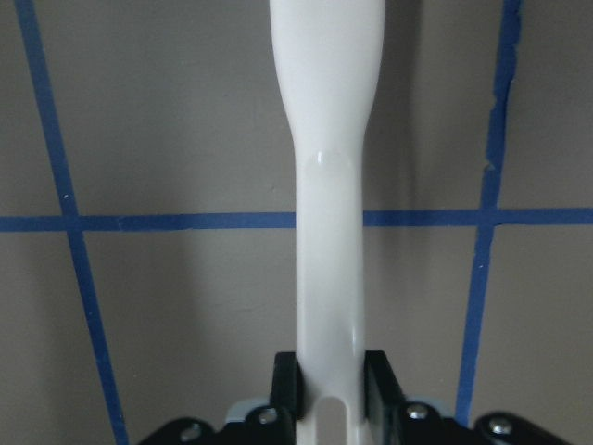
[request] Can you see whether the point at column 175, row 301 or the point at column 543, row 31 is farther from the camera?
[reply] the point at column 175, row 301
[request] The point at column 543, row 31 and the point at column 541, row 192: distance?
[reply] 82 millimetres
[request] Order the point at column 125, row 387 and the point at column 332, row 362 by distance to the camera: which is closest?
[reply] the point at column 332, row 362
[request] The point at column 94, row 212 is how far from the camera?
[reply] 249 millimetres
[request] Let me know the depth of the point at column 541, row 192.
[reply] 232 millimetres
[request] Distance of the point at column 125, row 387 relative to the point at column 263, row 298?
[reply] 120 millimetres
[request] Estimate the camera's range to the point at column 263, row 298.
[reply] 263 millimetres
